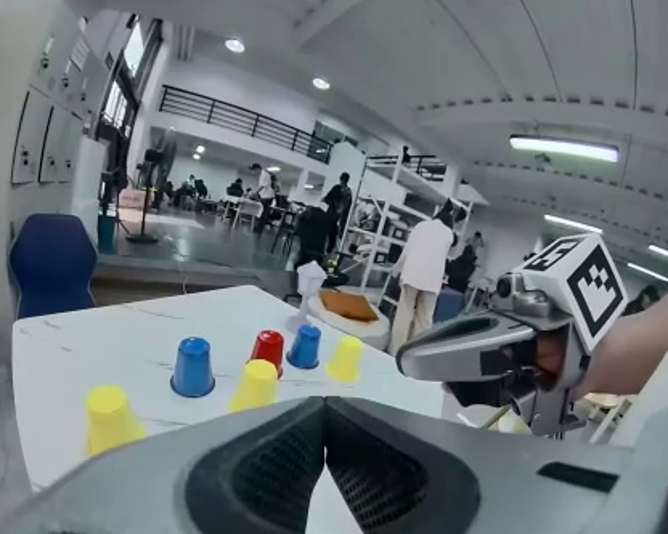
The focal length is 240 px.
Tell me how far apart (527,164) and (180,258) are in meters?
5.29

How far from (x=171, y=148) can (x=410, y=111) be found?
3192 mm

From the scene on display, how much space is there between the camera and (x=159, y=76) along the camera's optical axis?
3.97 meters

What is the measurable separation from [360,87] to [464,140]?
1.95 metres

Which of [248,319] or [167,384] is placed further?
[248,319]

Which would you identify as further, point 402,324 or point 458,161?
point 458,161

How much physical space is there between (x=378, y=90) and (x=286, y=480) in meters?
3.63

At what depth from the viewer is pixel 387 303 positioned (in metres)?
3.07

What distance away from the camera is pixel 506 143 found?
9.849 feet

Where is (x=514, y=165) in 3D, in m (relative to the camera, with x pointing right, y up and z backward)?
(3.179, 1.798, -3.595)

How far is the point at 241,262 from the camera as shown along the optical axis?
9.910 feet

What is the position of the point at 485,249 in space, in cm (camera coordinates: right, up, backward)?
(375.8, 46.2, -551.5)

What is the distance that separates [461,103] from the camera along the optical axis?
99.61 inches

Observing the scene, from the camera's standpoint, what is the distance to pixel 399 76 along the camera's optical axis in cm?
240.9

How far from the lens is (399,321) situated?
7.667ft

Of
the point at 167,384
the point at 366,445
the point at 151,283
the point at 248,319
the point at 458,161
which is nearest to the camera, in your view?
the point at 366,445

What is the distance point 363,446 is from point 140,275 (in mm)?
2601

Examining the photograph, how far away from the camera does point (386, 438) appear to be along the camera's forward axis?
68mm

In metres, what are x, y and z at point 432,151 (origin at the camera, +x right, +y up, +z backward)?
(1.628, 1.906, -3.673)

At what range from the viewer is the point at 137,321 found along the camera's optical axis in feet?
1.41

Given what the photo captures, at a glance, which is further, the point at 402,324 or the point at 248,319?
the point at 402,324

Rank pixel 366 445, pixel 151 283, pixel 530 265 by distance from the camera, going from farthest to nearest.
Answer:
pixel 151 283 > pixel 530 265 > pixel 366 445

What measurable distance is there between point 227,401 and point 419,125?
12.909 feet
